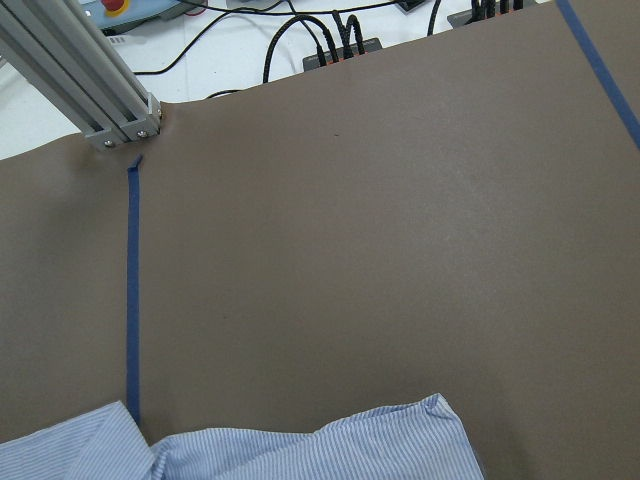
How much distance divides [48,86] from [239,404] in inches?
11.14

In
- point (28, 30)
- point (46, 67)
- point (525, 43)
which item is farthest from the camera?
point (525, 43)

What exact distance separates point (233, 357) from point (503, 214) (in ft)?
0.719

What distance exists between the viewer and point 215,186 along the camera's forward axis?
394 mm

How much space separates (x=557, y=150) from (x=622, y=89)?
2.96 inches

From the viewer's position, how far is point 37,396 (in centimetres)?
34.8

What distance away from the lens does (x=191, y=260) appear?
0.368 m

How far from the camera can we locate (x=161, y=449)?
1.010ft

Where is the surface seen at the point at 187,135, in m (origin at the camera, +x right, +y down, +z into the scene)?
(-0.122, -0.094, 0.422)

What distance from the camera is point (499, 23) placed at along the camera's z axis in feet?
1.329

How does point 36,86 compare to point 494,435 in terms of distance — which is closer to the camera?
point 494,435

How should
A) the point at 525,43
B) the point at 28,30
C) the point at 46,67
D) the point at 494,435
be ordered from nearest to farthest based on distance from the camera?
the point at 494,435, the point at 28,30, the point at 46,67, the point at 525,43

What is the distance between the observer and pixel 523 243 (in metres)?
0.322

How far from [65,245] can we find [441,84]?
35.1cm

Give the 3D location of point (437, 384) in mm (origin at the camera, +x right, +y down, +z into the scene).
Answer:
(74, 94, 296)

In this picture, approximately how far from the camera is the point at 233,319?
13.43 inches

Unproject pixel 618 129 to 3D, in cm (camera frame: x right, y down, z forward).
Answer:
(22.1, -8.1, 34.3)

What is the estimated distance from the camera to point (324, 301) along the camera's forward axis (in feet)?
1.092

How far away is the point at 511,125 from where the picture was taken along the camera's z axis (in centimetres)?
36.2

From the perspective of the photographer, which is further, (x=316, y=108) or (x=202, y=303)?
(x=316, y=108)

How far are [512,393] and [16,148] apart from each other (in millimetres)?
659

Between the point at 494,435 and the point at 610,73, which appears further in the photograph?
the point at 610,73

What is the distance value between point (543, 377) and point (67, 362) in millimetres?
339
